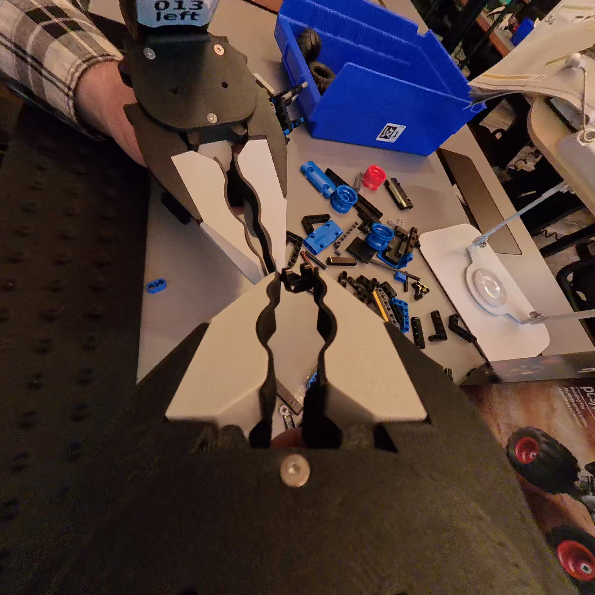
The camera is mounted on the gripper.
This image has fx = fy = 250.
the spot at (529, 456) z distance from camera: 0.230 m.
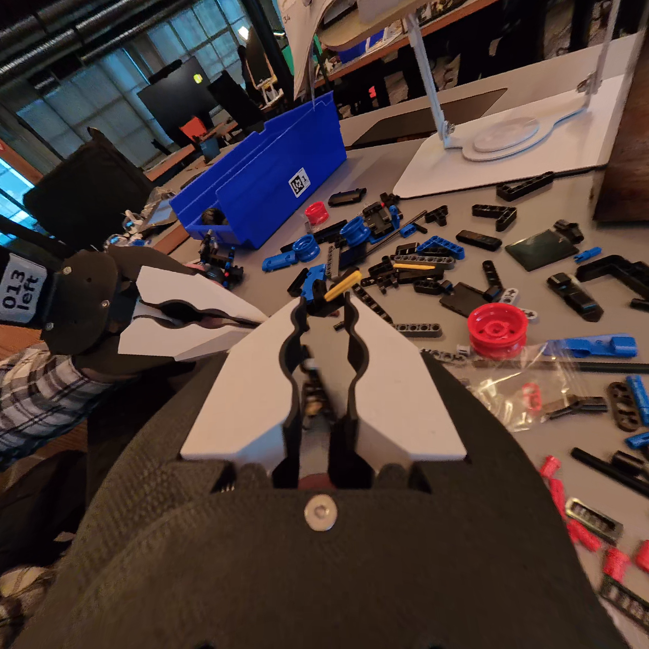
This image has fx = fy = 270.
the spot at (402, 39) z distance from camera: 1.423 m.
